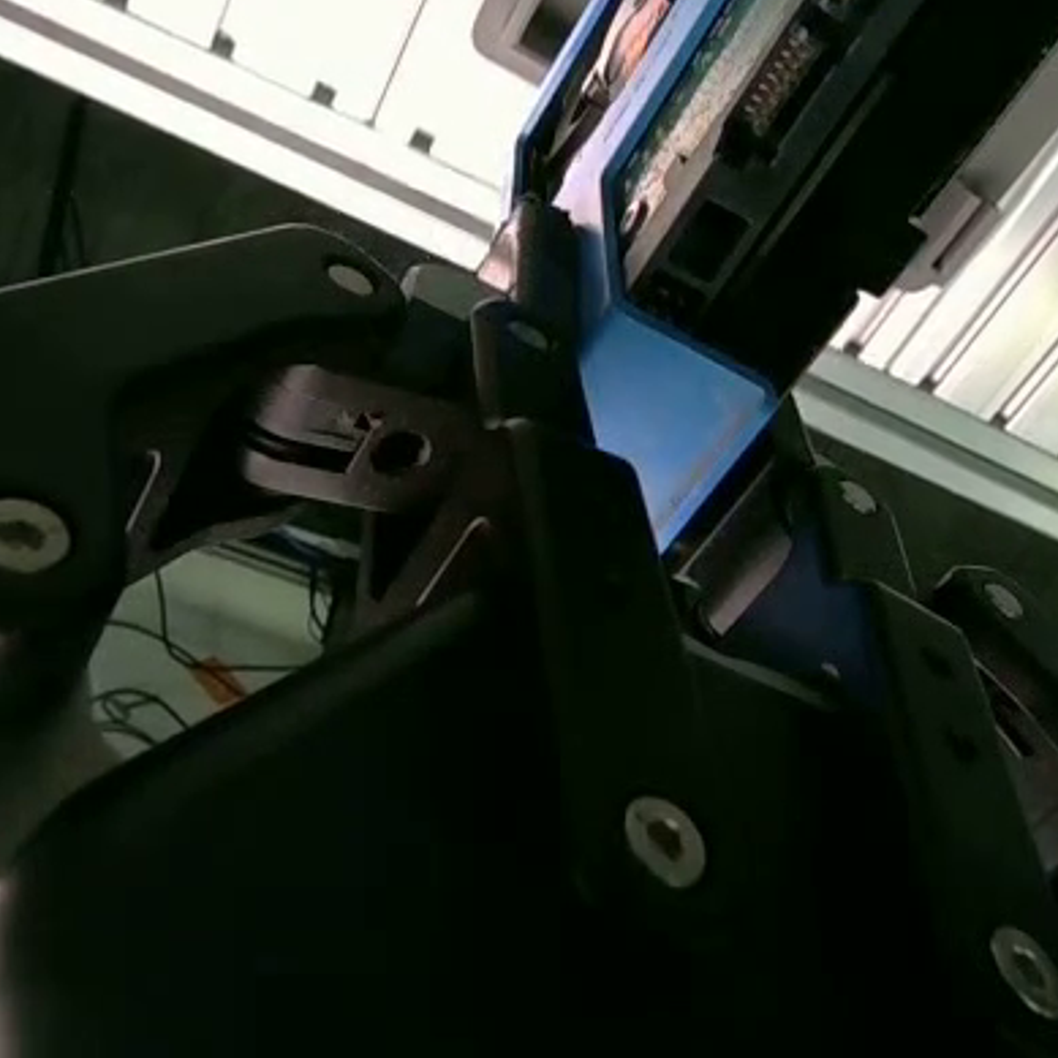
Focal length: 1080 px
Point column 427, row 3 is 0.0 inches above the work surface.
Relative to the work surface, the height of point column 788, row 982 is 14.3 inches.
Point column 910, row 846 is 13.9 inches above the work surface.
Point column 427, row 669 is 13.7 inches above the work surface.
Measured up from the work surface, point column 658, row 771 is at 14.0 inches.
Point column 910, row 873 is 14.0 inches above the work surface.
